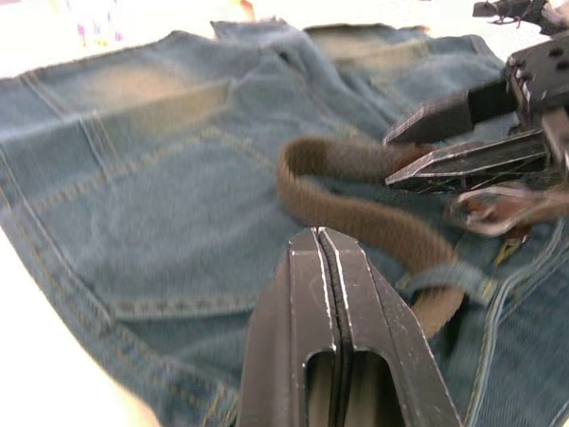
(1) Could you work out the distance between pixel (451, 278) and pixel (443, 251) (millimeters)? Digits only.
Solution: 12
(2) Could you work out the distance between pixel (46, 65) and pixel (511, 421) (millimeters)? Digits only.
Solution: 461
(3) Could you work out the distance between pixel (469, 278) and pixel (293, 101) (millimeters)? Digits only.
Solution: 211
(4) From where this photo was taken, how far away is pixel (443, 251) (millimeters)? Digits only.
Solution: 158
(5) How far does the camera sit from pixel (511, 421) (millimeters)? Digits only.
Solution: 141
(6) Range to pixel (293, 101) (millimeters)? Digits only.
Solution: 314
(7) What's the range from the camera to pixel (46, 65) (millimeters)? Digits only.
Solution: 373
